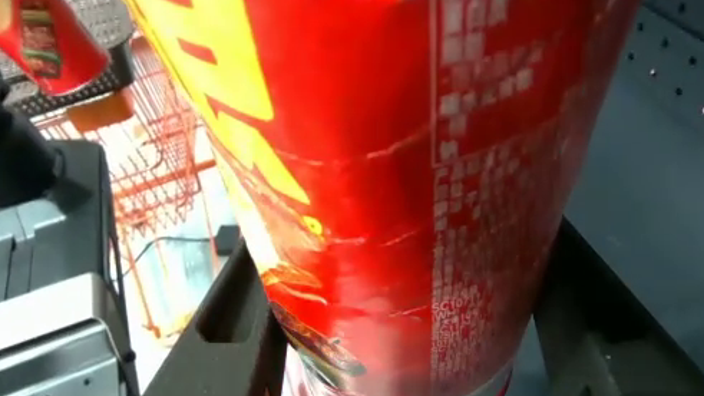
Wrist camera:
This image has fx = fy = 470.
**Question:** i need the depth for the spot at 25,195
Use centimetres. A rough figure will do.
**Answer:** From where the picture was taken, the spot at 25,195 is about 49 centimetres away.

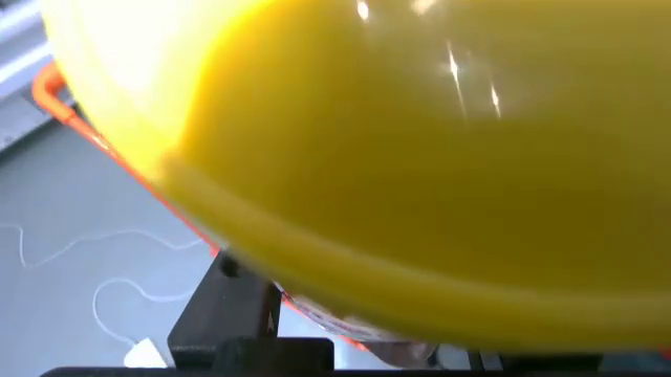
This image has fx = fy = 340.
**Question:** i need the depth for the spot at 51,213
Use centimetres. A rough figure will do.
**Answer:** From where the picture was taken, the spot at 51,213 is about 124 centimetres away.

